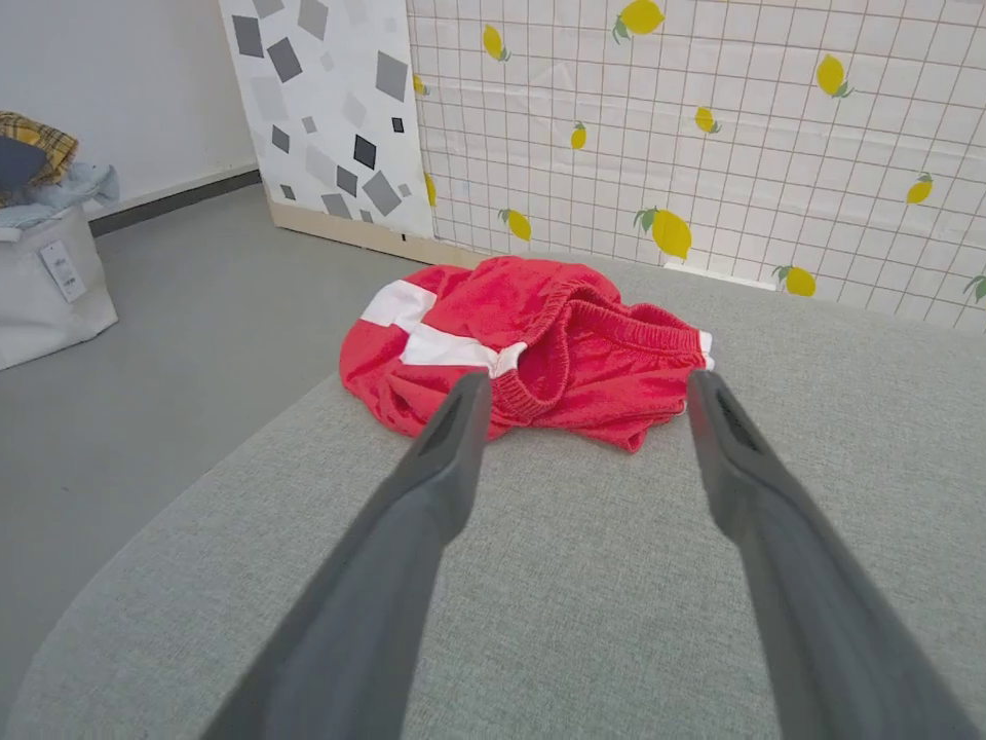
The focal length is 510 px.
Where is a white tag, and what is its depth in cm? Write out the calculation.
Location: (64, 269)
Edge pixels: (48, 243), (76, 298)
Apparent span = √((76 - 48)² + (298 - 243)²) = 62 px
True span ≈ 10.7 cm
Distance from the camera = focal length × true span / apparent span = 510 × 10.7 / 62 = 88.0 cm
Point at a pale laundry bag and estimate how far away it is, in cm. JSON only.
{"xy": [5, 315], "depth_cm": 88.7}
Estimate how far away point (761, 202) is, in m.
0.908
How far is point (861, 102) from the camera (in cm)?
77.2
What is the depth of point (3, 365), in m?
0.935
